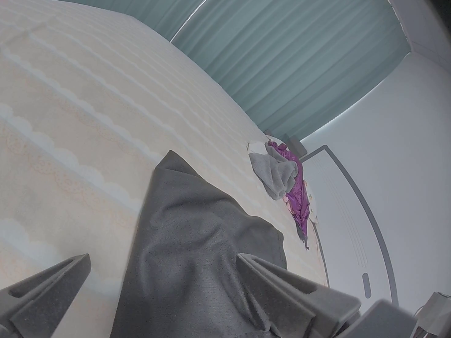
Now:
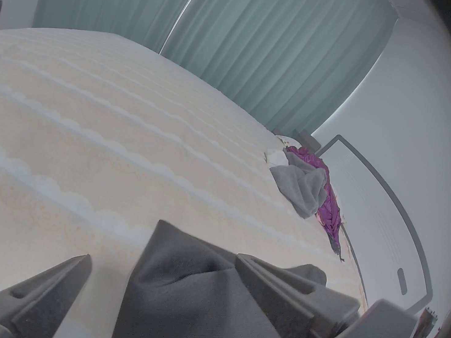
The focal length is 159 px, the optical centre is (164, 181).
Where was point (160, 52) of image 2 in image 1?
[171, 41]
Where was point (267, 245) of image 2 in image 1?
[235, 196]
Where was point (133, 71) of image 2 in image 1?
[150, 57]
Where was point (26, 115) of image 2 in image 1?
[83, 76]
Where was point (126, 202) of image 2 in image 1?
[148, 139]
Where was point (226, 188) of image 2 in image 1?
[210, 152]
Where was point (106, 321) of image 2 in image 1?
[136, 191]
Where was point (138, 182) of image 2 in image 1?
[155, 131]
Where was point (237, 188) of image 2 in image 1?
[218, 155]
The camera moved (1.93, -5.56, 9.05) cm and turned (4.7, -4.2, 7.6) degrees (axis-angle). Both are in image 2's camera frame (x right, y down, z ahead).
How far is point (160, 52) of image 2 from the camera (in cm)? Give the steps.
In image 1: (171, 41)
Lens distortion: too large to triangulate
Depth by eye: about 115.4 cm
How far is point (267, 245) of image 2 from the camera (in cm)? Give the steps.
In image 1: (235, 196)
Lens distortion: too large to triangulate
Depth by eye: about 18.3 cm
